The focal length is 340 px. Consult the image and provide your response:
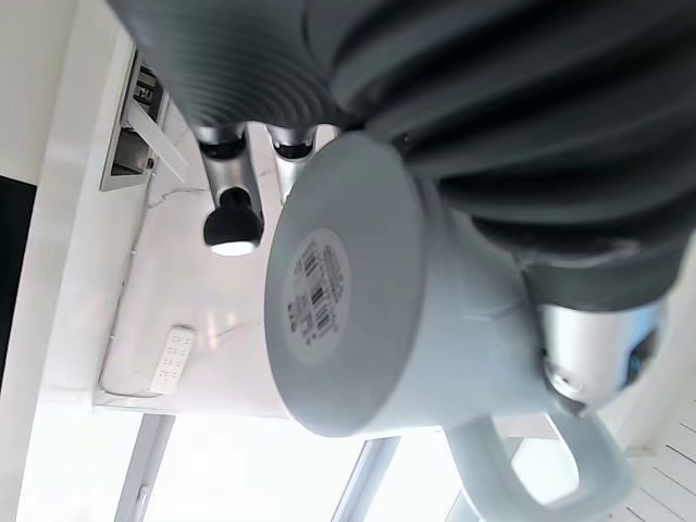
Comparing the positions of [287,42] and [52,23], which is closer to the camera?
[287,42]

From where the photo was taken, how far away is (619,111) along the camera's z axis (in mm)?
43

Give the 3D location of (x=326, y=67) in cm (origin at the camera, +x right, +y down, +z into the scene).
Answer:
(-0.5, -4.0, 6.3)

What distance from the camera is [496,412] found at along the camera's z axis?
0.082 m

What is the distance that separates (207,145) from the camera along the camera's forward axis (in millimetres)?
113

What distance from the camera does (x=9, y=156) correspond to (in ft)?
1.166

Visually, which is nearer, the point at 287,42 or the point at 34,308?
the point at 287,42

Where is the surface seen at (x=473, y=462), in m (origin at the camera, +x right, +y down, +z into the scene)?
(0.030, 0.045, 0.085)

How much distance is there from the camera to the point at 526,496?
0.281 feet

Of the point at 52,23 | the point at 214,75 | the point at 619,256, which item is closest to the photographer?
the point at 619,256

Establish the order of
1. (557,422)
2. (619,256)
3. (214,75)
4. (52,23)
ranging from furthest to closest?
(52,23) → (557,422) → (214,75) → (619,256)

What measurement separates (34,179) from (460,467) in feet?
1.607

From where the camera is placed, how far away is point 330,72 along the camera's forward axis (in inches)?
2.50

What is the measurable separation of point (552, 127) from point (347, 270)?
4.7cm

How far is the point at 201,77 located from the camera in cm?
7.4

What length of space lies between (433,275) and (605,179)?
0.095 feet

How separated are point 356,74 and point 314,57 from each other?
0.011 metres

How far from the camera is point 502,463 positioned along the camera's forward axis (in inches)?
3.40

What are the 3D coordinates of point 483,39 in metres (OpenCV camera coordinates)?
(0.017, -0.033, 0.046)

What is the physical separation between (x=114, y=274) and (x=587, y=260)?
31.99 inches

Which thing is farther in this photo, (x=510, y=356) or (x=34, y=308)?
(x=34, y=308)

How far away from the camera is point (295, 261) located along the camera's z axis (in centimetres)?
9.8

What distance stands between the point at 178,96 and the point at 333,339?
6.9 cm
